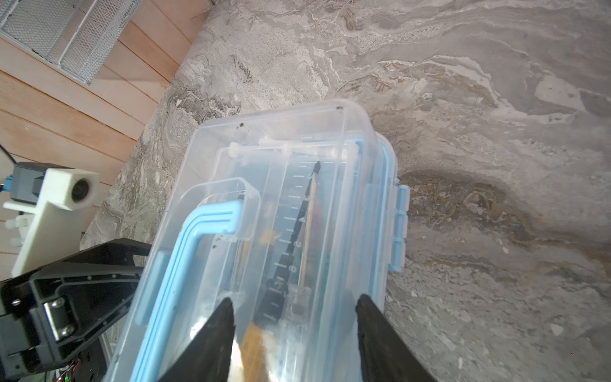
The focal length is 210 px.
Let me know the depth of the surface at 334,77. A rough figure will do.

29 cm

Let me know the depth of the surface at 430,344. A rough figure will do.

16 cm

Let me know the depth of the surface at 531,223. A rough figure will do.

15 cm

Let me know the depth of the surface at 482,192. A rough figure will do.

17 cm

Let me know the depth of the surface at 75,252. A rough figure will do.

21 cm

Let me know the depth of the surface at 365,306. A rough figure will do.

8 cm

